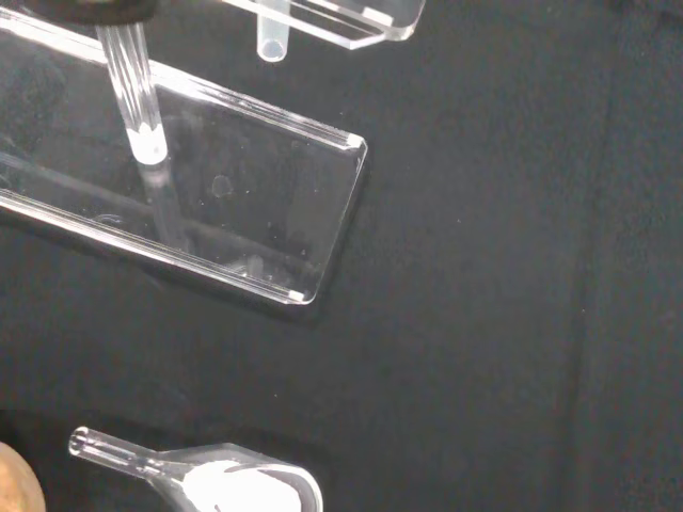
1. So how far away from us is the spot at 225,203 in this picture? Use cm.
31.7 cm
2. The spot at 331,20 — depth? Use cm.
14.5 cm
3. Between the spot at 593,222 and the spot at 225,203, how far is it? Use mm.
192 mm
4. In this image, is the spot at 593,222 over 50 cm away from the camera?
no
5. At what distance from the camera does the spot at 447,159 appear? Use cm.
34.6 cm
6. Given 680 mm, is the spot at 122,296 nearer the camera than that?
yes
